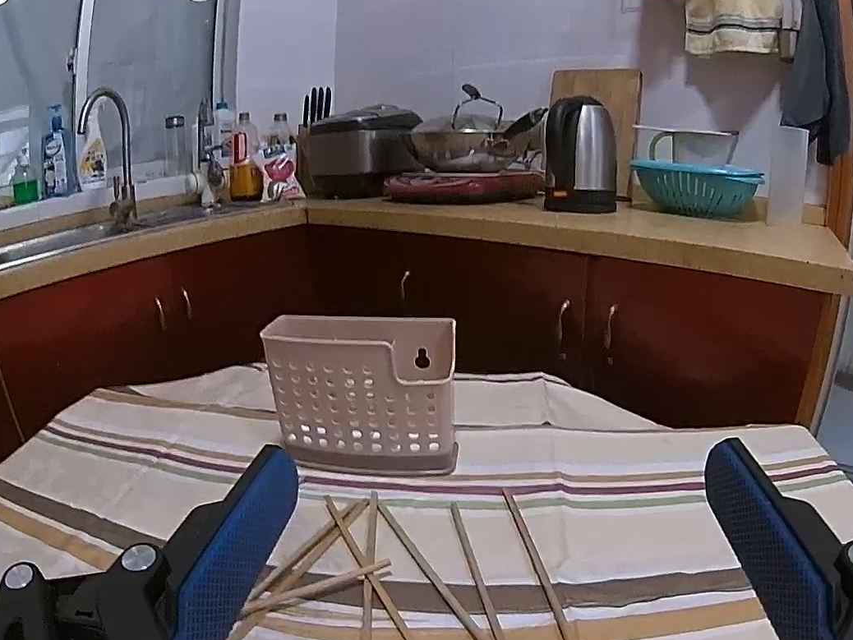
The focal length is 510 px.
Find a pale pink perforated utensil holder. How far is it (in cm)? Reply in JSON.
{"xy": [361, 388], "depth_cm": 45.0}
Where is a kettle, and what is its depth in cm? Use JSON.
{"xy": [579, 128], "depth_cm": 90.6}
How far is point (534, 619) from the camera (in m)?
0.314
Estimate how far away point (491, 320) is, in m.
0.931
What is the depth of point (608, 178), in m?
0.956
